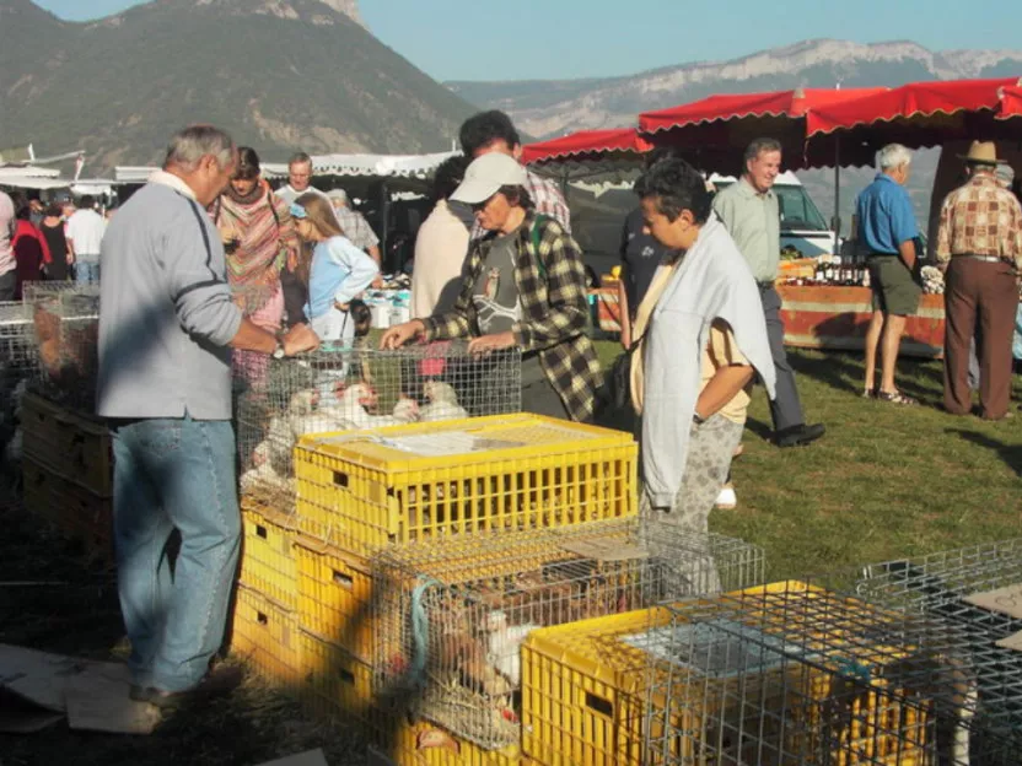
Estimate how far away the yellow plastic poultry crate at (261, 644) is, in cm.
477.3
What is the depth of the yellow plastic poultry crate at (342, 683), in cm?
420.9
